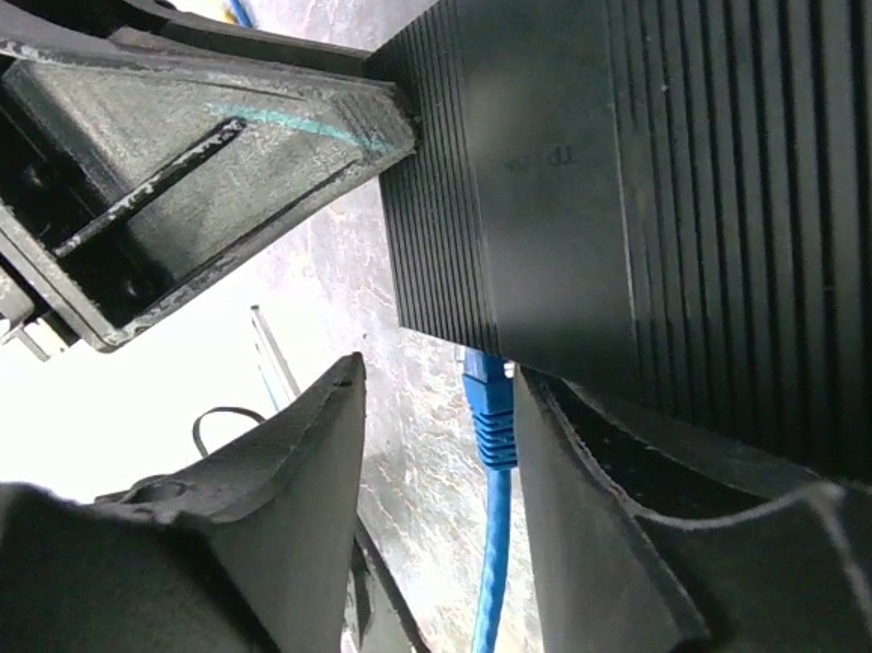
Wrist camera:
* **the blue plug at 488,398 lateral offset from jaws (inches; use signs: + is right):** +0.4
